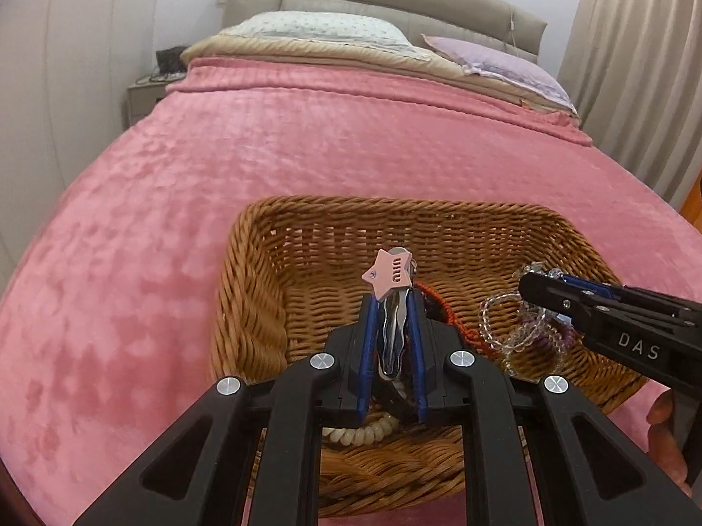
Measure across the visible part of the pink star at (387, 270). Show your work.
True size ≈ 2.2 cm
Opposite edges: (365, 281), (412, 260)
Size in the image = √((412 − 365)² + (281 − 260)²) = 51 px
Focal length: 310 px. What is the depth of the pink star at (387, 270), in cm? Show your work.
Distance from the camera = focal length × true size ÷ size in the image = 310 × 2.2 ÷ 51 = 13.4 cm
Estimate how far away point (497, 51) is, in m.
1.209
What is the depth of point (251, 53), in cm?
77.9
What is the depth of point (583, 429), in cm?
4.8
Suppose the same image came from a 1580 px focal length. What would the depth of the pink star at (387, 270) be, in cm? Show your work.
Distance from the camera = focal length × true size ÷ size in the image = 1580 × 2.2 ÷ 51 = 68.2 cm
